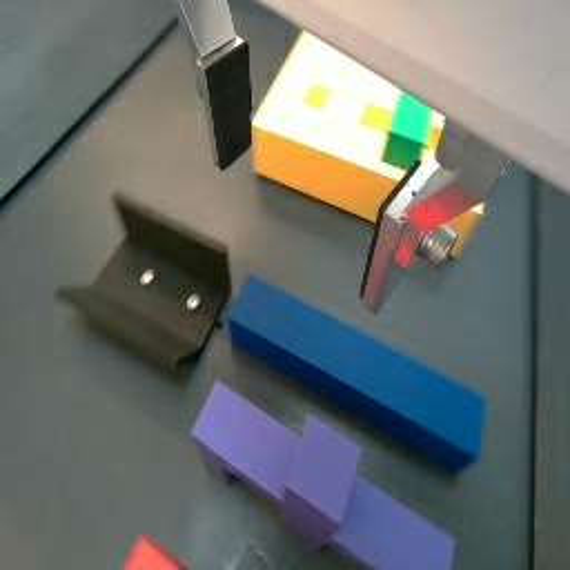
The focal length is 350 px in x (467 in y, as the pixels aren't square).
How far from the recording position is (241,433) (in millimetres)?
212

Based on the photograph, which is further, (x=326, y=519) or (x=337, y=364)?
(x=337, y=364)

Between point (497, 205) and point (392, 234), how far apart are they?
14.03 inches

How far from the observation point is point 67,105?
425mm

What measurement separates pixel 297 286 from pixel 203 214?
12.1 cm

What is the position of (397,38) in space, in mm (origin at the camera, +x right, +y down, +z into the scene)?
(22, -34, 64)

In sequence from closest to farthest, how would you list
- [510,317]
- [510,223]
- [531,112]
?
[531,112] < [510,317] < [510,223]

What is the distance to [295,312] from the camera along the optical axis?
28.4cm

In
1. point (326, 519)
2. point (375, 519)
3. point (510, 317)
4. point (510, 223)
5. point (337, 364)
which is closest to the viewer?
point (326, 519)

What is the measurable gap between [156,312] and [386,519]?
0.740 ft

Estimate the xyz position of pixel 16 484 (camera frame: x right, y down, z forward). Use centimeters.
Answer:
(-19.6, 11.2, 25.7)

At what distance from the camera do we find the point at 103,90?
456 mm

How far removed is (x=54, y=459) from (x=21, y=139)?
0.284 metres

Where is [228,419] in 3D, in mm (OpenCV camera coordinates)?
(-31, 63, 215)

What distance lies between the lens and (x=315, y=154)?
35.3cm

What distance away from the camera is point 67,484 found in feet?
0.847

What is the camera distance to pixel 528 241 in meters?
0.372

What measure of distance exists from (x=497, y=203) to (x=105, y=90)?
0.501m

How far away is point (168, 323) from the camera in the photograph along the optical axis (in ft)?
1.023

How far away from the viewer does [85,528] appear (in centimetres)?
24.6

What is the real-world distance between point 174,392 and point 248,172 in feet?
0.687

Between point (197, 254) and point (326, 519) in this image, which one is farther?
point (197, 254)

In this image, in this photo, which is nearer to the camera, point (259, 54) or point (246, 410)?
point (246, 410)
